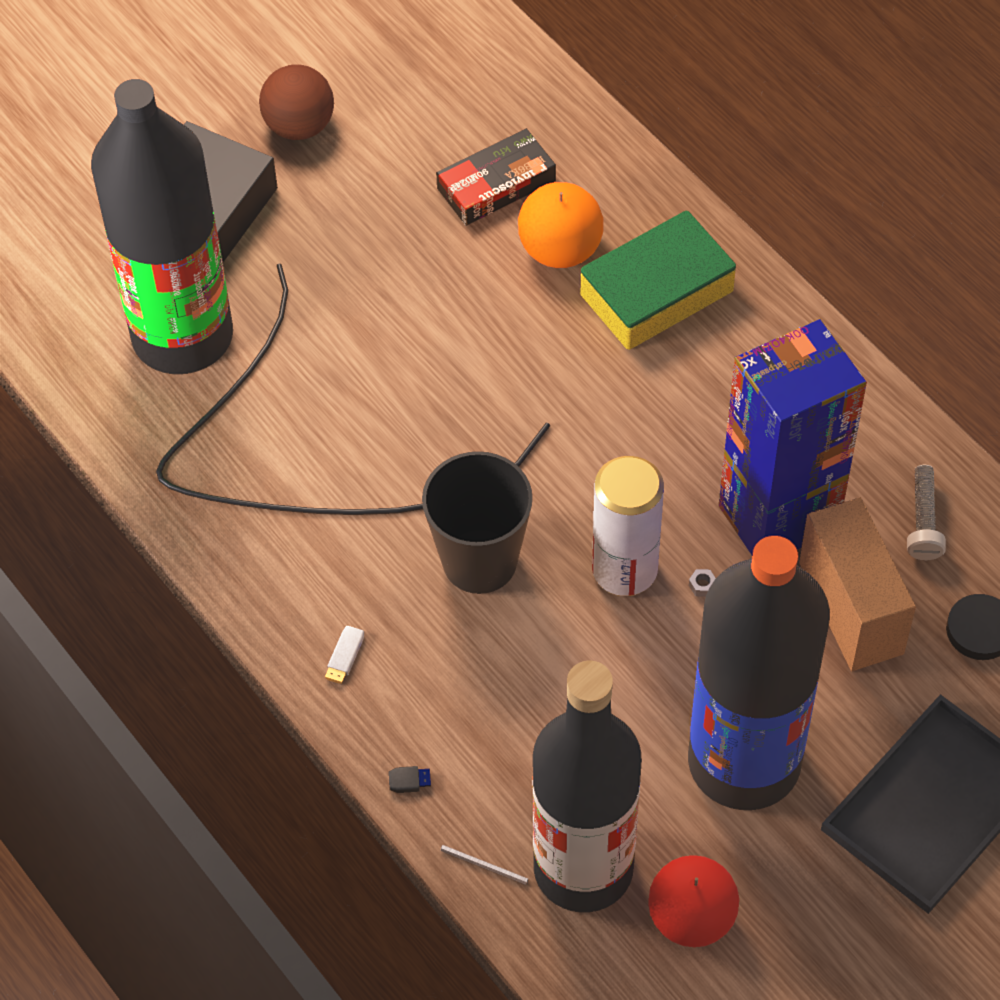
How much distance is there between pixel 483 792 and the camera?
2.02 m

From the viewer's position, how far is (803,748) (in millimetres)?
1968

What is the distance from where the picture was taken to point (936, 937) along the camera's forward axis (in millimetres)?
1950

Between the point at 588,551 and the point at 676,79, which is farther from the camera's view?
the point at 676,79

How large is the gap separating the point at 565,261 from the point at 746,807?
0.52 meters

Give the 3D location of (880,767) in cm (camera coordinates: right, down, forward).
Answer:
(29.2, 20.5, 201.2)

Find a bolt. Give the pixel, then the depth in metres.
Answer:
[925, 531], 2.098 metres

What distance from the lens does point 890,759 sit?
6.638 ft

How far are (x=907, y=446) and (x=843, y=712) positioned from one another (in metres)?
0.26

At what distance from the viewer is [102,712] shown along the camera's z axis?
6.220 feet

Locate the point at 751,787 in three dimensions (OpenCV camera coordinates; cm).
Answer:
(18.9, 21.6, 197.1)

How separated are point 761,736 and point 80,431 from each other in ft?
2.16

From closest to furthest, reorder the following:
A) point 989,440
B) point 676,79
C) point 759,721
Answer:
1. point 759,721
2. point 989,440
3. point 676,79

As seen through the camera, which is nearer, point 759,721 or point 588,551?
point 759,721

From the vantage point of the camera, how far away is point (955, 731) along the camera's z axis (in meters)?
2.04

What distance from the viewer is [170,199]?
2.03 metres

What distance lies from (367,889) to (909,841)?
98.6cm

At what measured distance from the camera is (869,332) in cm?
322.3

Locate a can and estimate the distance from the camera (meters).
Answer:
(627, 525), 2.007 meters
